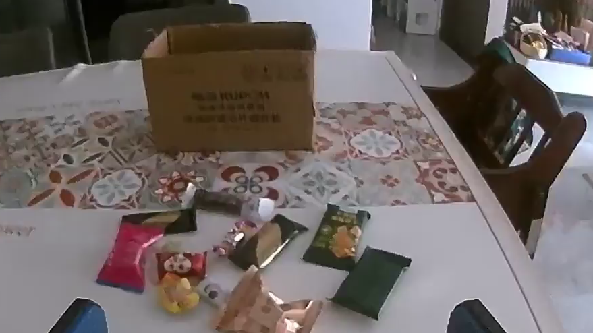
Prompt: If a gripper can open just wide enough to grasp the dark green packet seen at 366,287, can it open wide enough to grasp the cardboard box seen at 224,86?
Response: no

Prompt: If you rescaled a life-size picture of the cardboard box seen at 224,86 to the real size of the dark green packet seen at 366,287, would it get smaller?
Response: yes

